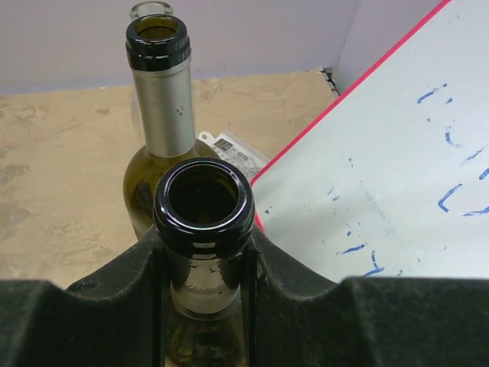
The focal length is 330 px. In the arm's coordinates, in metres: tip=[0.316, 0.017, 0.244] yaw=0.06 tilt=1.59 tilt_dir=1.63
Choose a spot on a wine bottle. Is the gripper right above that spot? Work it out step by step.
Wine bottle: pixel (157, 45)
Spot straight below the gripper: (214, 355)
Gap right in the picture: about -0.019 m
Gap up in the picture: about 0.052 m
Picture right, in the arm's axes = (cos(yaw), sin(yaw)) = (cos(0.06), sin(0.06)) = (0.998, 0.060)
Picture up, in the arm's axes = (-sin(yaw), cos(yaw)) = (-0.060, 0.998)
Move = gap right * picture right + gap up * picture up = -0.019 * (0.998, 0.060) + 0.052 * (-0.060, 0.998) = (-0.022, 0.051) m
Goal = tip + move = (0.316, 0.017) + (-0.022, 0.051) = (0.294, 0.068) m
Distance to move = sqrt((-0.022)^2 + 0.051^2) = 0.056 m
Lined up (within 0.02 m)? 0.056 >= 0.02, so no
